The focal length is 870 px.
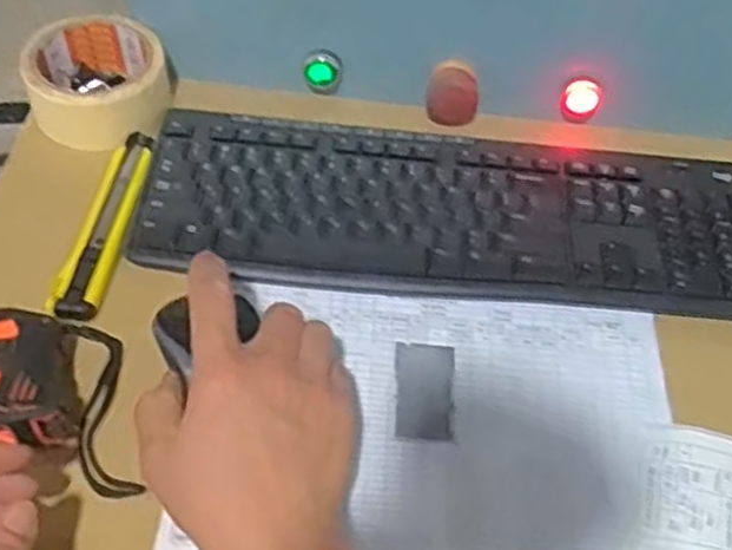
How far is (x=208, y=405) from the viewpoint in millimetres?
408

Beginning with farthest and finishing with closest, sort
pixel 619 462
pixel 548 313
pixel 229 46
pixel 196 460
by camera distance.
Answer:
pixel 229 46 > pixel 548 313 > pixel 619 462 > pixel 196 460

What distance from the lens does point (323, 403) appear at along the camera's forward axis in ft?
1.386

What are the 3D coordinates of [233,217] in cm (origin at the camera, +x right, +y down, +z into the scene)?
(-8.7, -3.8, 57.6)

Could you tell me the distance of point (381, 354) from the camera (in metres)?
0.542

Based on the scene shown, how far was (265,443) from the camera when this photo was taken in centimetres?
40.1

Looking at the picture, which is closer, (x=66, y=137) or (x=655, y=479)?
(x=655, y=479)

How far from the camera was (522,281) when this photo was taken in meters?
0.570

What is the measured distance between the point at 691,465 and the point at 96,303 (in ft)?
1.214

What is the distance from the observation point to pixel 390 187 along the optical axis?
0.600m

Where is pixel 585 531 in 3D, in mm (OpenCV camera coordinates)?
(121, 142, 476)

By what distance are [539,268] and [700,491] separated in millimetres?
170

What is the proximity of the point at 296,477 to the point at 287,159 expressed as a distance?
273 mm

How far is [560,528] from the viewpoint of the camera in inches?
18.79

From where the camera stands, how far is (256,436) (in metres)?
0.402

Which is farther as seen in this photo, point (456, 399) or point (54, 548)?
point (456, 399)

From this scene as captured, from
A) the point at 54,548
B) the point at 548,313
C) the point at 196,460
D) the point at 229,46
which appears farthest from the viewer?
the point at 229,46

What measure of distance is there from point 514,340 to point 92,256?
276mm

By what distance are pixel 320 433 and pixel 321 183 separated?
9.02 inches

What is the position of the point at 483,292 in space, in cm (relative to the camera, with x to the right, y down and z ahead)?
(7.8, 1.1, 56.9)

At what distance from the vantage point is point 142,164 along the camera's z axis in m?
0.605

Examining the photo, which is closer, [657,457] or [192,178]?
[657,457]

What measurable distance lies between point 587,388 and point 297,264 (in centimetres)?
20.0
